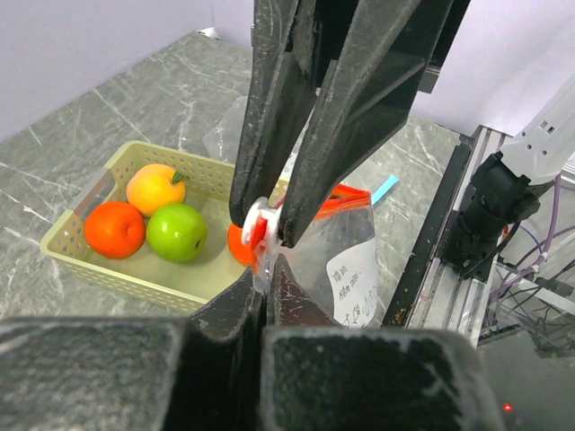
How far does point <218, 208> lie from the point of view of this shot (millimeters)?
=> 560 millimeters
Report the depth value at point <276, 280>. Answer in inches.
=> 4.2 inches
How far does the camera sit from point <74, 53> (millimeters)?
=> 658 millimeters
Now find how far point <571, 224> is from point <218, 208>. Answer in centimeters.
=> 74.3 centimeters
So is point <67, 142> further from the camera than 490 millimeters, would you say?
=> Yes
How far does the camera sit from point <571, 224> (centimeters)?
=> 74.5 centimeters
